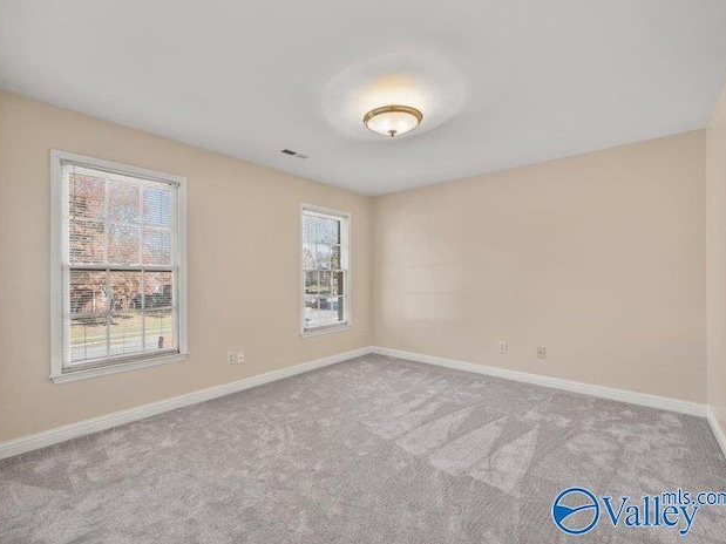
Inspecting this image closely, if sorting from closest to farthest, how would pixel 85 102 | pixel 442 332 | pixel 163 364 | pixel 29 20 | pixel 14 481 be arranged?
pixel 29 20
pixel 14 481
pixel 85 102
pixel 163 364
pixel 442 332

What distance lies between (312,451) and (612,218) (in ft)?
11.6

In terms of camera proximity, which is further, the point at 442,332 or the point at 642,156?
the point at 442,332

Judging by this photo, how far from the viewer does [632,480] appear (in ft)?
7.17

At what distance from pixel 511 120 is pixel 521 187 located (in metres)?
1.42

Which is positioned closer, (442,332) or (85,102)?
(85,102)

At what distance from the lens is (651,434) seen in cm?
277

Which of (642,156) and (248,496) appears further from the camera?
(642,156)

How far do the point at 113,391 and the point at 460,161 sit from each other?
4.01 metres

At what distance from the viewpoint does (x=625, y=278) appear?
3.49 m

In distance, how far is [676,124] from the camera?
3.03 metres

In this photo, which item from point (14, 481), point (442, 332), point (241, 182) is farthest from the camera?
point (442, 332)

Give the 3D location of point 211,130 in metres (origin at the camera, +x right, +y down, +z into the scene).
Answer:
(-1.34, -1.25, 3.10)

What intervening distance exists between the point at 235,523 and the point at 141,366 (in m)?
1.89

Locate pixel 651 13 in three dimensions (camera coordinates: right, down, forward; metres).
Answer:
(1.42, -1.27, 1.74)

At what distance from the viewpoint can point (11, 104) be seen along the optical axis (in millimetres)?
2452

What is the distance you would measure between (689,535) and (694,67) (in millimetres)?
2632

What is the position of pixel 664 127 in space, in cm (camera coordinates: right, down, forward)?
(261, -125, 308)

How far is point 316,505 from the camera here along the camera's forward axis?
193cm

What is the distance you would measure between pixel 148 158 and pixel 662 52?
3831 mm

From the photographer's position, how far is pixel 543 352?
3981mm

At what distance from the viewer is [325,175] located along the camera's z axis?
447 cm

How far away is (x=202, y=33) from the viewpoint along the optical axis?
6.11 feet
